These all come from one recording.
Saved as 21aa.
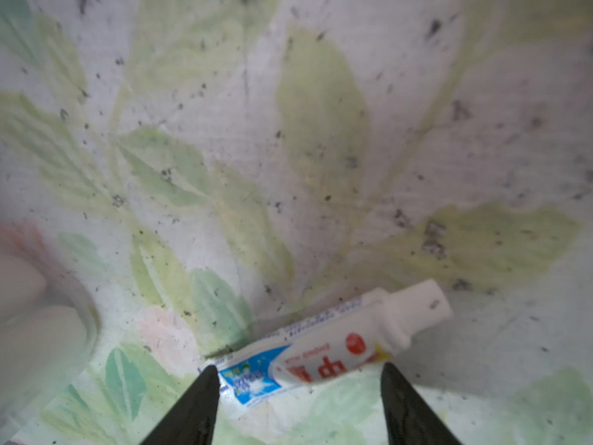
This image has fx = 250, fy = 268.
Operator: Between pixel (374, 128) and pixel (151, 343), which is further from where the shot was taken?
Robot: I'd go with pixel (151, 343).
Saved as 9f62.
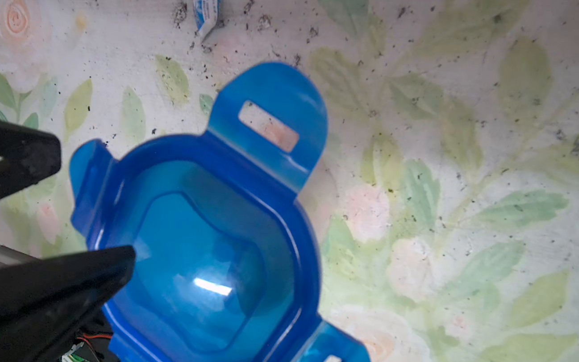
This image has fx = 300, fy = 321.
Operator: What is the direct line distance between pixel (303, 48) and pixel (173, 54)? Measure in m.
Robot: Roughly 0.106 m in a straight line.
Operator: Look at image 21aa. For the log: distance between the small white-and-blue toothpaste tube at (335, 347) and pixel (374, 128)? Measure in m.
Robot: My estimate is 0.063 m.
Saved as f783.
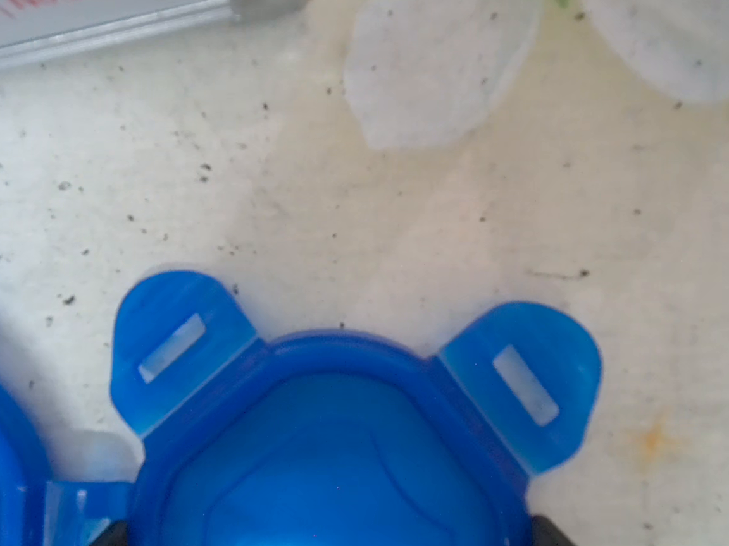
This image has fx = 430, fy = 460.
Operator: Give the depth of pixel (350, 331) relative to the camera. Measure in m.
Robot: Approximately 0.095 m.
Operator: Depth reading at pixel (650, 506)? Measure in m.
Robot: 0.104 m from the camera.
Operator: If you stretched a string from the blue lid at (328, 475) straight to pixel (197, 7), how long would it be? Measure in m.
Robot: Somewhere around 0.090 m.
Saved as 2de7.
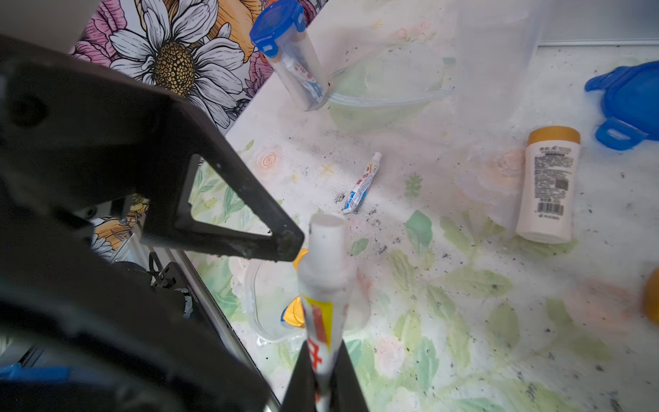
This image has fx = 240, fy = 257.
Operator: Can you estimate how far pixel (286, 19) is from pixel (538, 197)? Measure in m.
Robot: Somewhere around 0.367 m.
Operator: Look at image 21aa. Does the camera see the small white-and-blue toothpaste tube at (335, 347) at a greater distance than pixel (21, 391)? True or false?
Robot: False
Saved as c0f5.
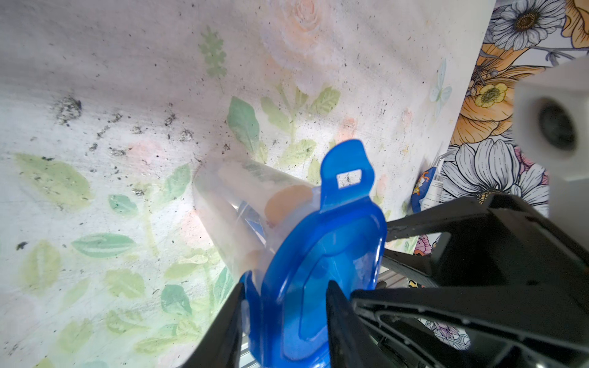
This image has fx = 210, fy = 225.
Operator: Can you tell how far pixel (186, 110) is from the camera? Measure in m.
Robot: About 0.171 m from the camera.
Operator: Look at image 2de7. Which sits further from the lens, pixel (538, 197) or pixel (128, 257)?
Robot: That would be pixel (128, 257).
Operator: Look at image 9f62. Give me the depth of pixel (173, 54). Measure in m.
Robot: Roughly 0.243 m from the viewpoint.
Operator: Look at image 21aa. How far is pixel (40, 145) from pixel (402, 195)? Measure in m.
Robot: ~0.135 m
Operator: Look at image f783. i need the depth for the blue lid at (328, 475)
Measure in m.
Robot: The blue lid at (328, 475) sits about 0.088 m away.
